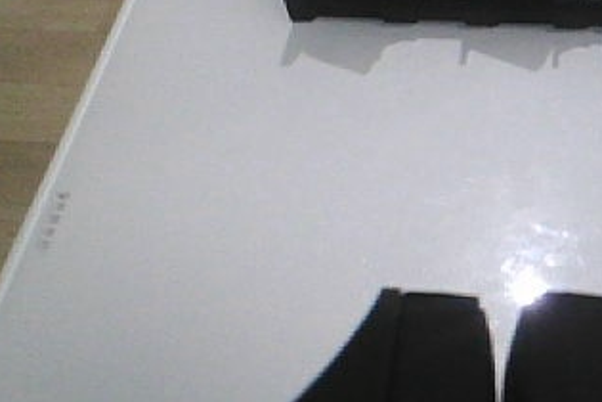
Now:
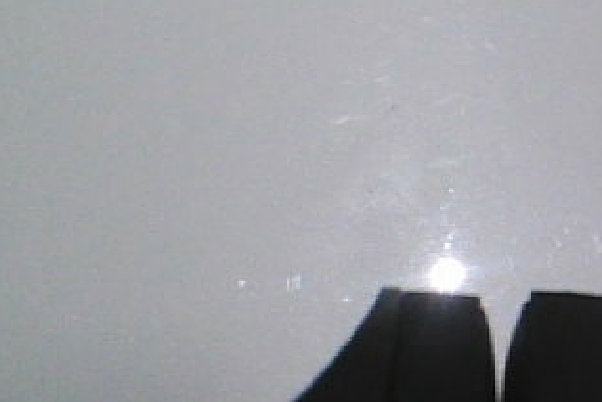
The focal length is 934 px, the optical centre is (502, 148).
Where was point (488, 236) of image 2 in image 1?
out of view
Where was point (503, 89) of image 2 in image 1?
hidden
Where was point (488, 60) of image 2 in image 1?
hidden
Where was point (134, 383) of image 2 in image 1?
out of view
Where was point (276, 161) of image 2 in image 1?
out of view
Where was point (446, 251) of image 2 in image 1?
out of view
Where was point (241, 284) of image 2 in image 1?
out of view
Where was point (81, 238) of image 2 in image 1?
out of view
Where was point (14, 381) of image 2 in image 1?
out of view
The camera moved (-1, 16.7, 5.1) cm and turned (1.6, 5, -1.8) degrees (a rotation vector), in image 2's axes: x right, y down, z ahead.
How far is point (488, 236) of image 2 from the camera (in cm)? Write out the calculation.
Same point in image 1: out of view, so can't triangulate
Depth ≈ 37.8 cm
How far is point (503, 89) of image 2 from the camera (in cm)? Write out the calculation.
Same point in image 1: hidden, so can't triangulate
Depth ≈ 42.9 cm
